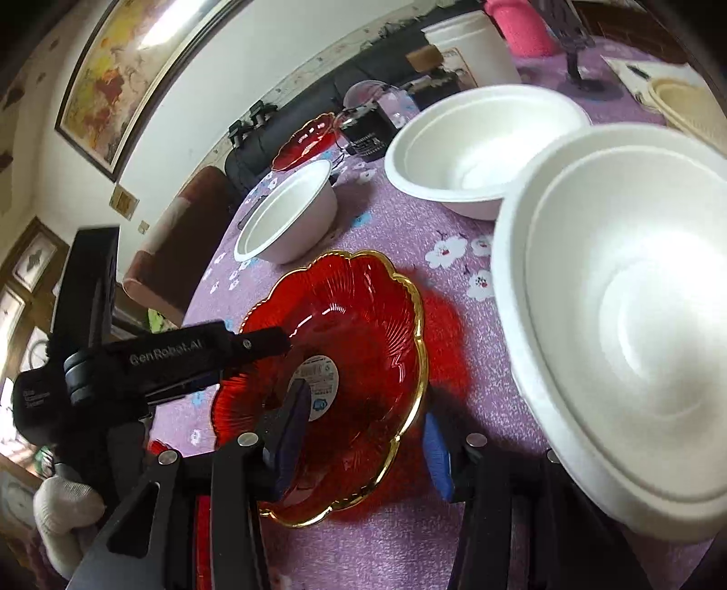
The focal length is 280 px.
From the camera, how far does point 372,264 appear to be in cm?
14.8

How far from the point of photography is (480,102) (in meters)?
0.147

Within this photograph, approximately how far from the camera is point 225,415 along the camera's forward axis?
165 mm

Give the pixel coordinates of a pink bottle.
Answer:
(522, 23)

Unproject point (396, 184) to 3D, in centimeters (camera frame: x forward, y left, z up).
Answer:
(14.3, -2.1, 7.2)

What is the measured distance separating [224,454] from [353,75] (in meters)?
1.435

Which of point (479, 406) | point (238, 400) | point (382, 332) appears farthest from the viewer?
point (238, 400)

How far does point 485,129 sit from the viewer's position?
0.157 meters

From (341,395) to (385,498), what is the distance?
0.194ft

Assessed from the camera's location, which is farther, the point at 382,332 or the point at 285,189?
the point at 285,189

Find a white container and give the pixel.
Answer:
(473,46)

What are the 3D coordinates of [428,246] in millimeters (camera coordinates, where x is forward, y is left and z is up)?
(167, -43, 42)

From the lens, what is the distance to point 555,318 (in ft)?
0.274

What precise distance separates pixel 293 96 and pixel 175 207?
895 millimetres

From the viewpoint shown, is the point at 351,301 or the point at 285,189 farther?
the point at 285,189

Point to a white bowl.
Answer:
(291, 213)

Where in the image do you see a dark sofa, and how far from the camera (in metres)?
(291,117), 1.117 metres

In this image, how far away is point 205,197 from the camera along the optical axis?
4.487 feet

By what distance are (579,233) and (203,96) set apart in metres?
1.918

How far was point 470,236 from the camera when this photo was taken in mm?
150

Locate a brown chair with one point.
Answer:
(177, 245)

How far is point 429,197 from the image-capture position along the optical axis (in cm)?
12.2
